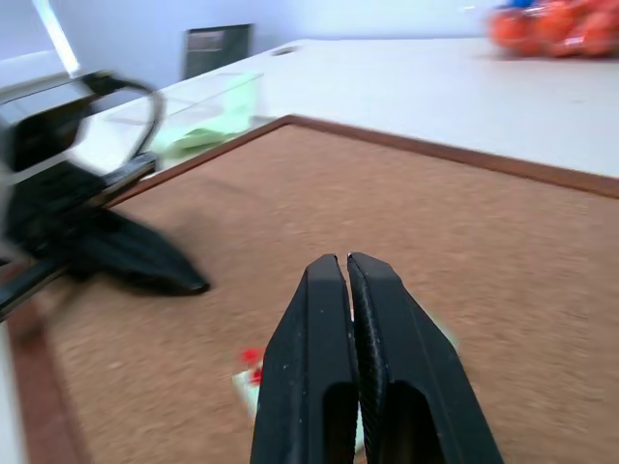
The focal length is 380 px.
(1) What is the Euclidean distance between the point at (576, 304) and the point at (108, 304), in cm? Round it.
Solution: 22 cm
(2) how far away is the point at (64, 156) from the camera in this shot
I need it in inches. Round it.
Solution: 8 in
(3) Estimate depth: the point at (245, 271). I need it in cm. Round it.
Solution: 21 cm
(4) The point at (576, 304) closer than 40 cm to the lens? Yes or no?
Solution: yes
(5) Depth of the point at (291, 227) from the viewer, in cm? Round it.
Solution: 24 cm
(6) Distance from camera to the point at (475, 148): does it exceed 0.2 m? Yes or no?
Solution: yes
